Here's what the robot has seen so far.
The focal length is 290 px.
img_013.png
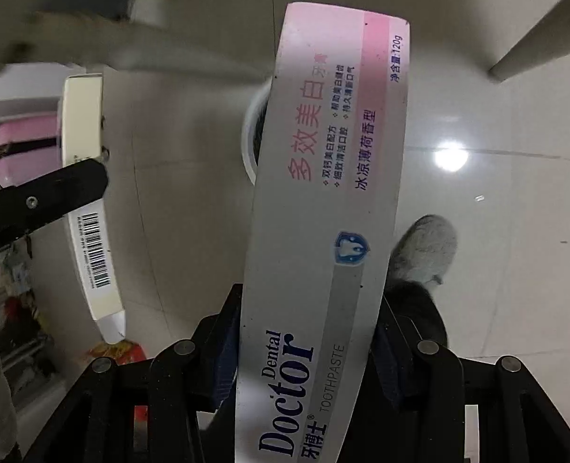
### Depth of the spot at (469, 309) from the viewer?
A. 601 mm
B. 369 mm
A. 601 mm

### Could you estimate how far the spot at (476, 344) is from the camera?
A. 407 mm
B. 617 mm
B. 617 mm

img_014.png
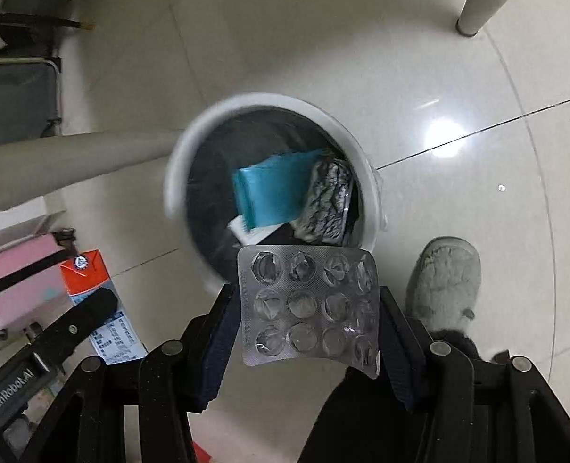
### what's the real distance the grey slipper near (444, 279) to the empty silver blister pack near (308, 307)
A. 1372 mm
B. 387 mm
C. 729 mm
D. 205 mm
B. 387 mm

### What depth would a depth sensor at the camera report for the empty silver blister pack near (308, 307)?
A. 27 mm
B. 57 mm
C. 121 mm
C. 121 mm

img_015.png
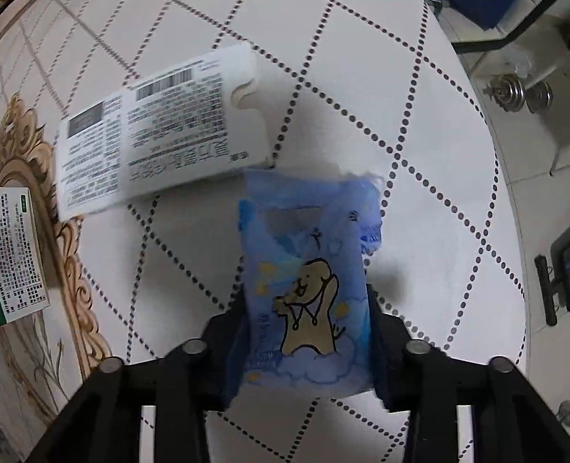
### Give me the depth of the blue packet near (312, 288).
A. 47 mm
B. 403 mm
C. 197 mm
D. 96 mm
D. 96 mm

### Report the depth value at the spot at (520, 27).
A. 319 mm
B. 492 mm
A. 319 mm

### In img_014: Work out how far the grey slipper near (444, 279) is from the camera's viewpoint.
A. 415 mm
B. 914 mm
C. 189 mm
A. 415 mm

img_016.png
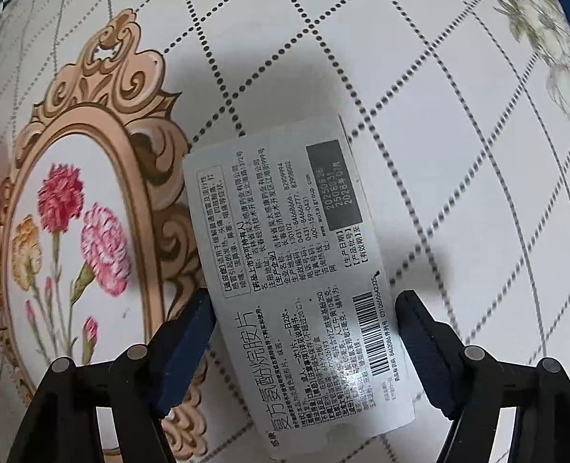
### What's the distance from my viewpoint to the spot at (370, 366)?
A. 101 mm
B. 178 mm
A. 101 mm

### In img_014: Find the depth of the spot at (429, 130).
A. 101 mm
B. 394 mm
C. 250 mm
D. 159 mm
B. 394 mm

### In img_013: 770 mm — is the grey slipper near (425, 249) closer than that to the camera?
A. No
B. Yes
B. Yes

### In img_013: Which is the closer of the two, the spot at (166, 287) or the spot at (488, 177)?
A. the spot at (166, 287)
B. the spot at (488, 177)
B. the spot at (488, 177)

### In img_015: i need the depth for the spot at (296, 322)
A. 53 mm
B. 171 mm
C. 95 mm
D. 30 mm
C. 95 mm

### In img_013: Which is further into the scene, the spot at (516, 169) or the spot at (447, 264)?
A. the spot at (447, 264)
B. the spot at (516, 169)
A. the spot at (447, 264)

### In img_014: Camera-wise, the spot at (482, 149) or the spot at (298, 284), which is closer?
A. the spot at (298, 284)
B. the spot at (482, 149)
A. the spot at (298, 284)

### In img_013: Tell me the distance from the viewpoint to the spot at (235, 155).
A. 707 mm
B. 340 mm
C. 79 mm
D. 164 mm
A. 707 mm

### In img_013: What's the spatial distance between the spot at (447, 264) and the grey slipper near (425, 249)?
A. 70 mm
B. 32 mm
A. 70 mm

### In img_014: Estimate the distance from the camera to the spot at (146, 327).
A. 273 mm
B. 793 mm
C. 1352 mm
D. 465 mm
B. 793 mm

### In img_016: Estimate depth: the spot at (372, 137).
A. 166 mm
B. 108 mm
B. 108 mm

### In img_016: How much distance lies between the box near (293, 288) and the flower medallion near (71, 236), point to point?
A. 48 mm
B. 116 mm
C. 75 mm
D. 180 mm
B. 116 mm

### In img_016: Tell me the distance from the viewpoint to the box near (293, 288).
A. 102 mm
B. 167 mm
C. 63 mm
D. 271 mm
A. 102 mm

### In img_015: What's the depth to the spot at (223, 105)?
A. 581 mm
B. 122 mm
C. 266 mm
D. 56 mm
B. 122 mm

